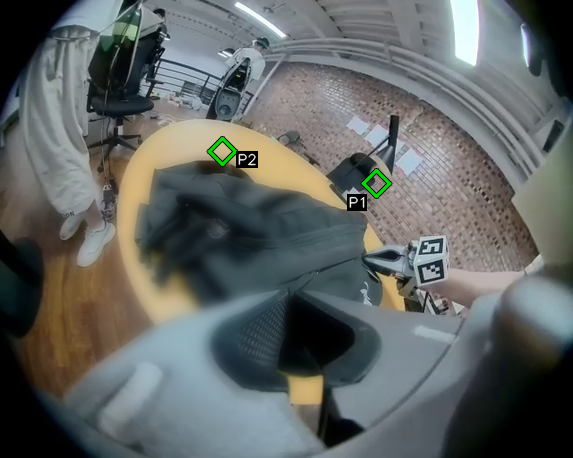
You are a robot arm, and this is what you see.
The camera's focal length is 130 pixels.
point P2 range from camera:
0.27m
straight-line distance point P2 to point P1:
1.80m
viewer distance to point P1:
1.49m
